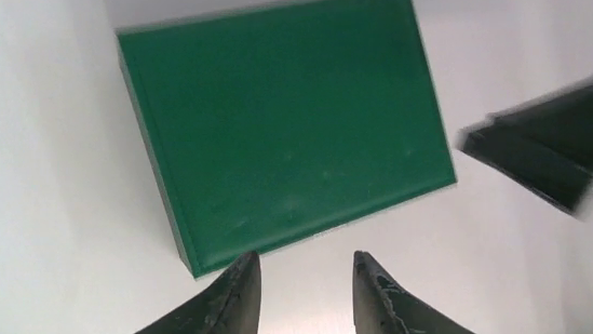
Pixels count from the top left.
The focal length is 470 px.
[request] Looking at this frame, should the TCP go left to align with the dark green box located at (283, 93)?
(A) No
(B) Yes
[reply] B
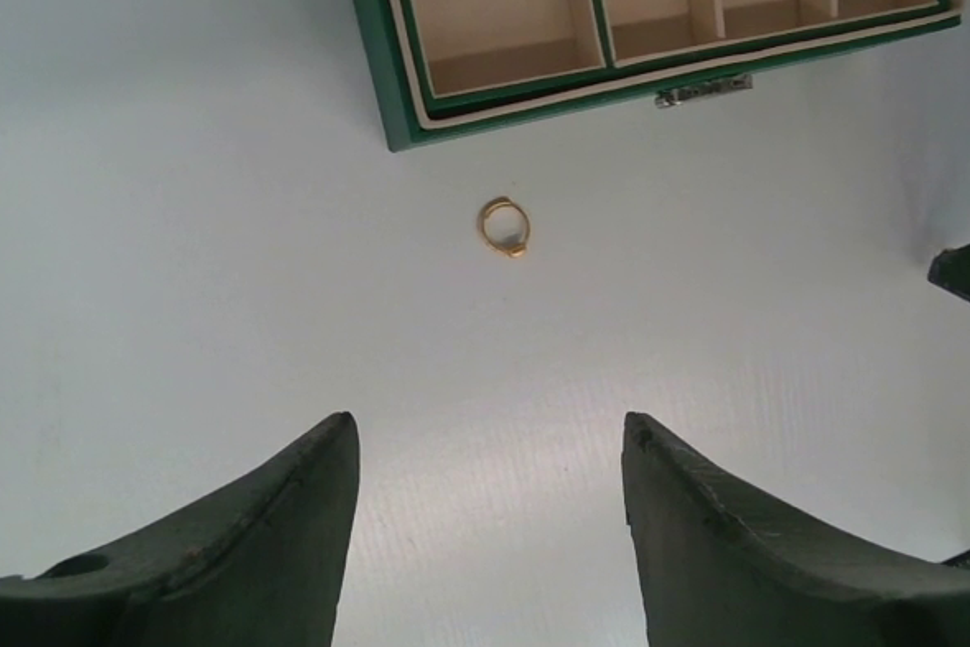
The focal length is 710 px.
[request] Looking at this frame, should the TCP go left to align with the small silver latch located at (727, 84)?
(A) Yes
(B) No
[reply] B
